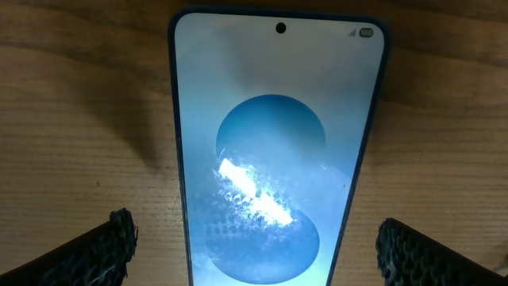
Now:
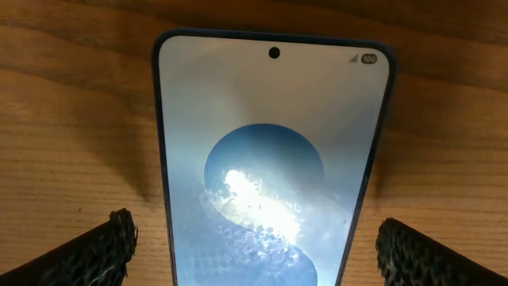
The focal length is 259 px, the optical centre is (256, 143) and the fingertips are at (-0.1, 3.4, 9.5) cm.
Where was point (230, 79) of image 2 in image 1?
[240, 53]
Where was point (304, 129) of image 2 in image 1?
[307, 99]
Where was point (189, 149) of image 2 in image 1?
[202, 121]
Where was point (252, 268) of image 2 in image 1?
[259, 233]
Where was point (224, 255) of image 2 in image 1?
[233, 221]
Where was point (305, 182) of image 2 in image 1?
[308, 149]
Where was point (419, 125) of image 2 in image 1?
[409, 95]
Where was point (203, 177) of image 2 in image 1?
[215, 147]
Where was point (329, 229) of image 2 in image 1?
[330, 194]
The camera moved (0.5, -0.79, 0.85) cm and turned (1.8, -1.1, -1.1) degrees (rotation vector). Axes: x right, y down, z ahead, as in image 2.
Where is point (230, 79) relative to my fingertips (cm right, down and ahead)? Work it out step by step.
Same point in image 1: (240, 53)
Lens distortion: small
With the camera's turn undone = (240, 53) rotated by (-1.8, 1.1, 1.1) degrees = (247, 62)
Disparity in x = 247 - 230 = 17 px
Pixels from centre = 247 - 256 = -9 px
Depth = (focal length * move right - pixels from centre * move ahead) / disparity = (259 * 0.5 - (-9) * 0.85) / 17 = (129.5 - (-7.65)) / 17 = 137.15 / 17 = 8.1 cm
Right of the camera = (x - centre x) * depth / focal length = (230 - 256) * 8.1 / 259 = -0.8 cm
Down from the camera = (y - centre y) * depth / focal length = (79 - 143) * 8.1 / 259 = -2.0 cm
Offset = (right, down, depth) - fingertips = (-0.8, -2.0, 8.1) - (-0.1, 3.4, 9.5) = (-0.7, -5.4, -1.4) cm
Between the fingers? no
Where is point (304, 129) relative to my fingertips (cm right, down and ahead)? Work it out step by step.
Same point in image 1: (307, 99)
Lens distortion: small
With the camera's turn undone = (307, 99) rotated by (-1.8, 1.1, 1.1) degrees = (313, 108)
Disparity in y = 108 - 129 = -21 px
Pixels from centre = 108 - 143 = -35 px
Depth = (focal length * move down - pixels from centre * move ahead) / disparity = (259 * (-0.79) - (-35) * 0.85) / (-21) = (-204.61 - (-29.75)) / (-21) = -174.86 / (-21) = 8.3 cm
Right of the camera = (x - centre x) * depth / focal length = (304 - 256) * 8.3 / 259 = 1.5 cm
Down from the camera = (y - centre y) * depth / focal length = (129 - 143) * 8.3 / 259 = -0.4 cm
Offset = (right, down, depth) - fingertips = (1.5, -0.4, 8.3) - (-0.1, 3.4, 9.5) = (1.6, -3.8, -1.2) cm
Between the fingers? no
